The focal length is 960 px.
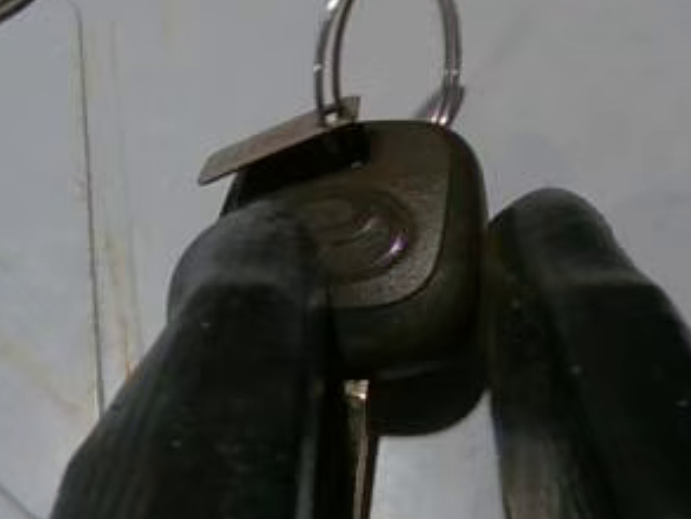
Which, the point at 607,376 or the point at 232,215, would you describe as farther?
the point at 232,215

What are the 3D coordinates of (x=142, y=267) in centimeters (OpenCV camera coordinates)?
(-2.6, 0.1, 12.5)

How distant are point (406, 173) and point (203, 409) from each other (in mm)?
50

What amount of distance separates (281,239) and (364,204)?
13 millimetres

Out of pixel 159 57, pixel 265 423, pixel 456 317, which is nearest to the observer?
pixel 265 423

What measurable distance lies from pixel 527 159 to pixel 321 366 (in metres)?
0.063

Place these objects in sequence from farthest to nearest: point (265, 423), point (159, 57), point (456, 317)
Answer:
point (159, 57)
point (456, 317)
point (265, 423)

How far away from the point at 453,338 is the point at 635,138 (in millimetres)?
52

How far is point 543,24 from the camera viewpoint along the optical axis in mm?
151

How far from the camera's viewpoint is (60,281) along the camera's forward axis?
12.3 cm

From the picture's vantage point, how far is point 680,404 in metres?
0.070

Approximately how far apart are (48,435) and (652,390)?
0.232 ft

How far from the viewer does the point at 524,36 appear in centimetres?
14.9

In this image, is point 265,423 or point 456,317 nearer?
point 265,423

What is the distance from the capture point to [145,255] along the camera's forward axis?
4.94 inches

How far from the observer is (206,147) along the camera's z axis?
136 millimetres

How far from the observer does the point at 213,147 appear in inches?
5.35

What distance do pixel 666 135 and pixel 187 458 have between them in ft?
0.319

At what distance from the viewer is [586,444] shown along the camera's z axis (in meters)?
0.070

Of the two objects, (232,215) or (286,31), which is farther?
(286,31)

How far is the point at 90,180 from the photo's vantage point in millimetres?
133

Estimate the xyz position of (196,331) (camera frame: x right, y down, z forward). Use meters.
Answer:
(-0.013, 0.006, 0.081)

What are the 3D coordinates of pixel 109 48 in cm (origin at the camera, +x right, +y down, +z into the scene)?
(-3.7, -3.3, 14.7)
